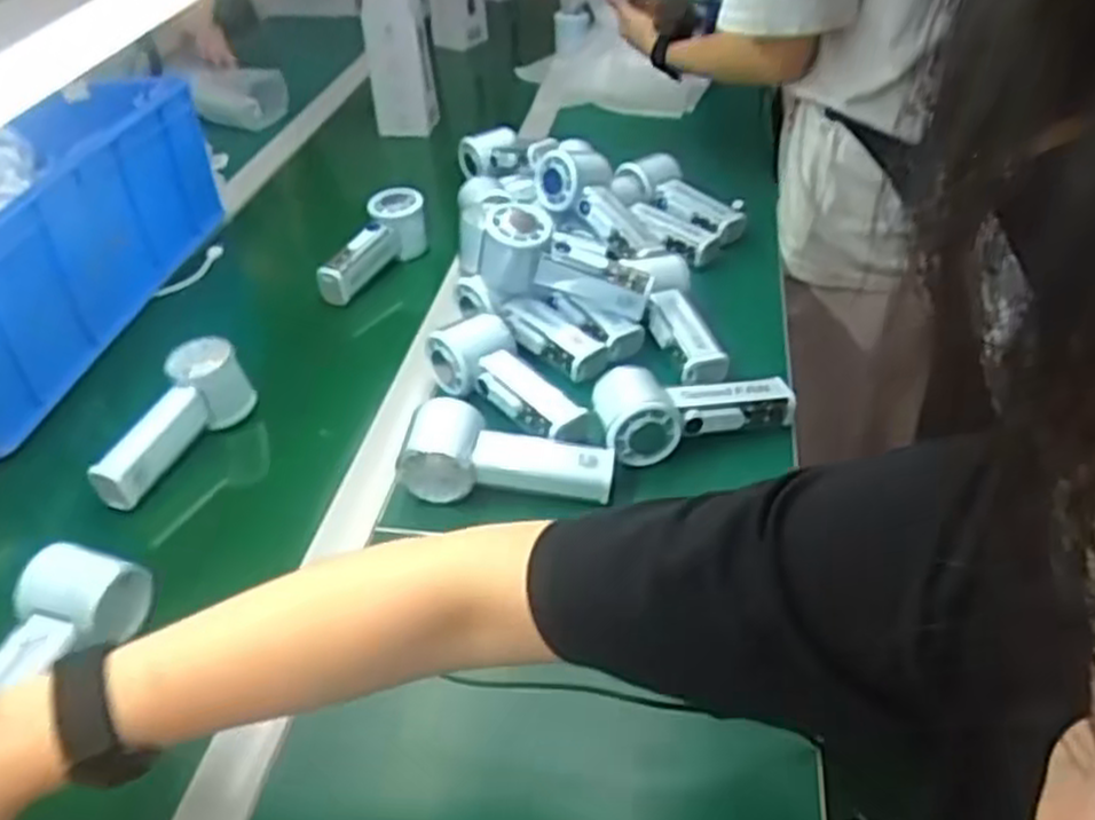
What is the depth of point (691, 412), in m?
0.66
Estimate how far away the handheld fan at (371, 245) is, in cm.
92.5
